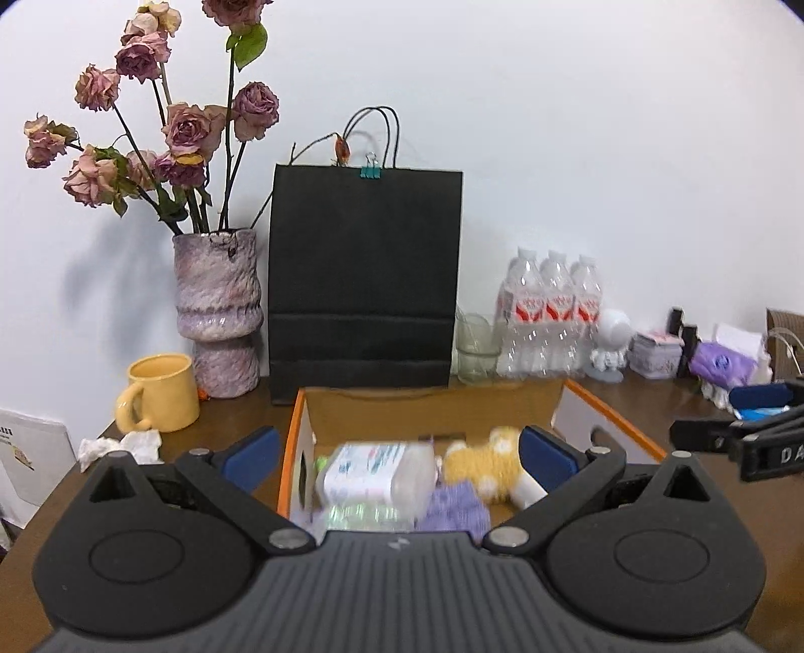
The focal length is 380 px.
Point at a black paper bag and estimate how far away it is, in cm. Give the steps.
Position in the image: (361, 254)
Edge pixels: (268, 283), (455, 289)
Span in the image = √((455 - 268)² + (289 - 283)²) = 187 px
Actual span ≈ 25.3 cm
Depth = focal length · actual span / span in the image = 380 · 25.3 / 187 = 51.4 cm
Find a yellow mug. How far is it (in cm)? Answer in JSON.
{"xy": [160, 398], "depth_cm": 39.4}
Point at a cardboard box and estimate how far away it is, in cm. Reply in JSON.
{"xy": [327, 418], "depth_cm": 41.4}
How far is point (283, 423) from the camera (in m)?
0.470
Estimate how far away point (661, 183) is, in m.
0.622
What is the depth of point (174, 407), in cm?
40.9
